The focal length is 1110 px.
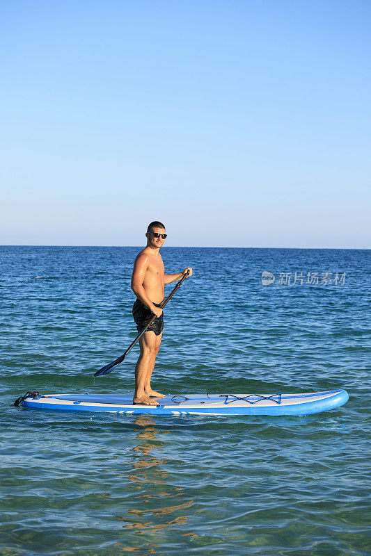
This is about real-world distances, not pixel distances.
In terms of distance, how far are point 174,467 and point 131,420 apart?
132 inches

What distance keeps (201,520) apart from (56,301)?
41172 millimetres

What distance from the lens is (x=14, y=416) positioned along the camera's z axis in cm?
1491

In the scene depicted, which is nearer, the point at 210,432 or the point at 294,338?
the point at 210,432

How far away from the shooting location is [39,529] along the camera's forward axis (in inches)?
348

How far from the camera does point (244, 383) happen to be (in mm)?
19391

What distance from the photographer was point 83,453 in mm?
12180

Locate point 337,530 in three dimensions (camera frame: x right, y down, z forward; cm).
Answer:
(122, 203, 889)

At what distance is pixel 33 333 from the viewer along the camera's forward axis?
3036cm

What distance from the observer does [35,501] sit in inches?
388

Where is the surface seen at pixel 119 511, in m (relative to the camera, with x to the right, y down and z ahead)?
(-0.56, 1.99, 9.44)

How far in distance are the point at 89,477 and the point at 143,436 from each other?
8.87 feet

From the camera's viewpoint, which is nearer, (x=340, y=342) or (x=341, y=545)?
(x=341, y=545)

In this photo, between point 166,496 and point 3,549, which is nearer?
point 3,549

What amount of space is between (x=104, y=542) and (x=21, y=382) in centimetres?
1095

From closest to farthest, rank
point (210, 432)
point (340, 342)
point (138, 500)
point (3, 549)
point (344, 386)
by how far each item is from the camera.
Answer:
1. point (3, 549)
2. point (138, 500)
3. point (210, 432)
4. point (344, 386)
5. point (340, 342)

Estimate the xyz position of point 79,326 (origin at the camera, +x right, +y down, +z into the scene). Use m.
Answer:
(-3.20, 1.46, 33.56)

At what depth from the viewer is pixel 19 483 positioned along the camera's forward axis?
10578mm

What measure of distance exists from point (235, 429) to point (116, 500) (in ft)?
14.4

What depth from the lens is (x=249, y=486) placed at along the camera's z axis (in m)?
10.5

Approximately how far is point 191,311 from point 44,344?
17.8 metres

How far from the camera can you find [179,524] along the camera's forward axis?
902 cm

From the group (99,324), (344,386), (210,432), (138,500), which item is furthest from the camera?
(99,324)
